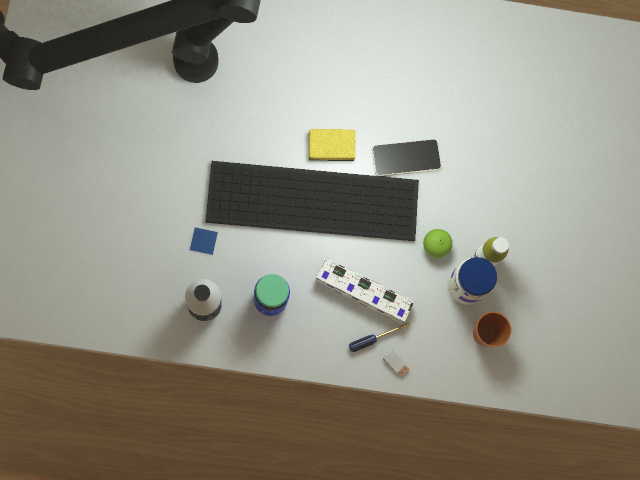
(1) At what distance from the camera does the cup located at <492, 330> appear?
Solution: About 2.24 meters.
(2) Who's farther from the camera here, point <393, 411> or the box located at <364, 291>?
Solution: Point <393, 411>.
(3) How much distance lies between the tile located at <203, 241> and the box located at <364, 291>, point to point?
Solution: About 0.35 meters.
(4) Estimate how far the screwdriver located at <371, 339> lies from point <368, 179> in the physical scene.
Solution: About 0.33 meters.
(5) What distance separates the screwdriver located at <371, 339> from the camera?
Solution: About 2.20 meters.
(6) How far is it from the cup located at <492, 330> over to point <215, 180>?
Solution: About 0.65 meters.
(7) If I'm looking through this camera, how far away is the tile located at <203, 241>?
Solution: About 2.23 meters.
